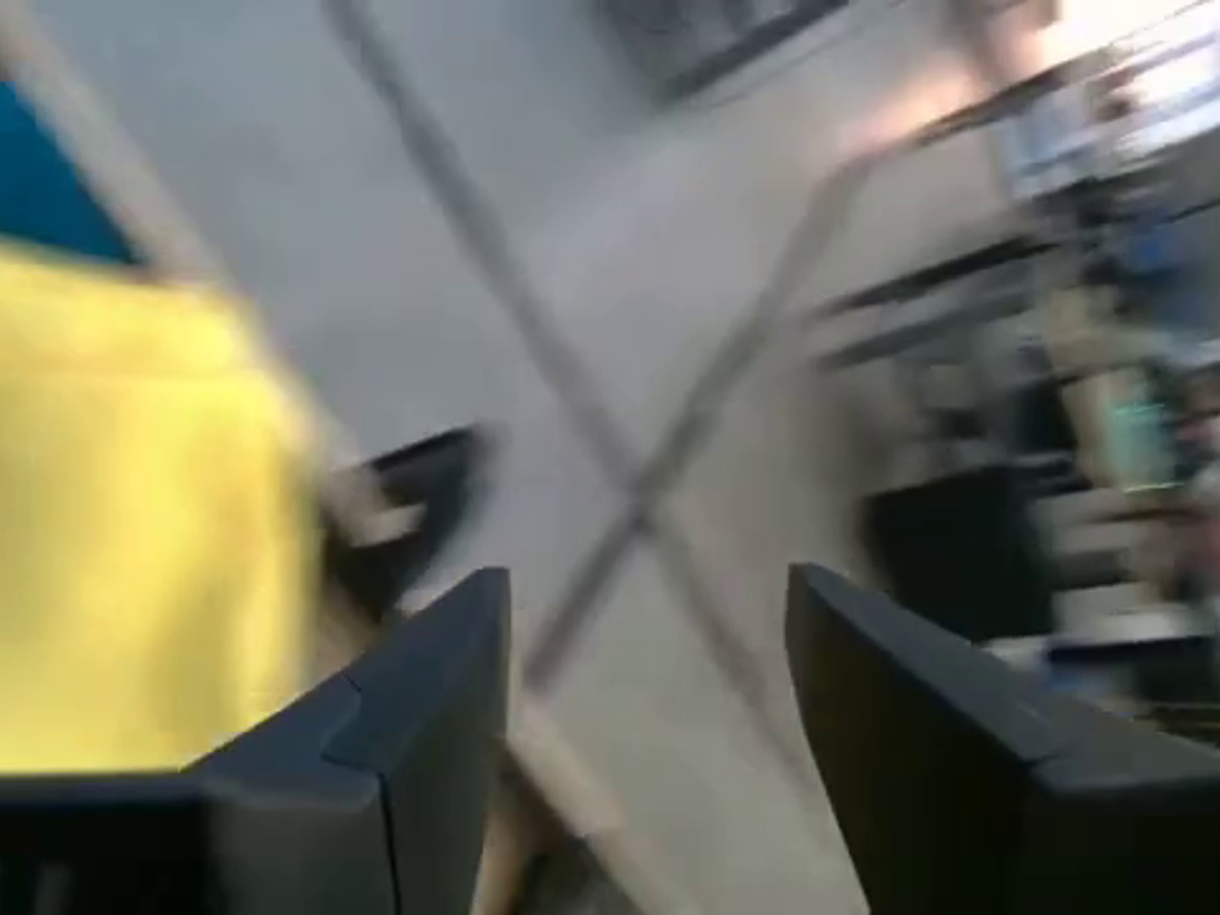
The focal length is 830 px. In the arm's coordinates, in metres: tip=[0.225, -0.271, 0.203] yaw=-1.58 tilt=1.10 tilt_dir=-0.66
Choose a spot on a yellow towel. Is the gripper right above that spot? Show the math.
Yellow towel: at (31, 435)
Going straight down, the gripper lands at: (166, 697)
Gap right in the picture: about -0.045 m
Gap up in the picture: about 0.046 m
Picture right, in the arm's axes = (cos(yaw), sin(yaw)) = (cos(-1.58), sin(-1.58)) = (-0.009, -1.000)
Picture up, in the arm's axes = (-sin(yaw), cos(yaw)) = (1.000, -0.009)
Move = gap right * picture right + gap up * picture up = -0.045 * (-0.009, -1.000) + 0.046 * (1.000, -0.009) = (0.046, 0.045) m
Target = tip + move = (0.225, -0.271) + (0.046, 0.045) = (0.271, -0.226) m
Distance to move = sqrt(0.046^2 + 0.045^2) = 0.064 m
Lined up (within 0.02 m)? 0.064 >= 0.02, so no
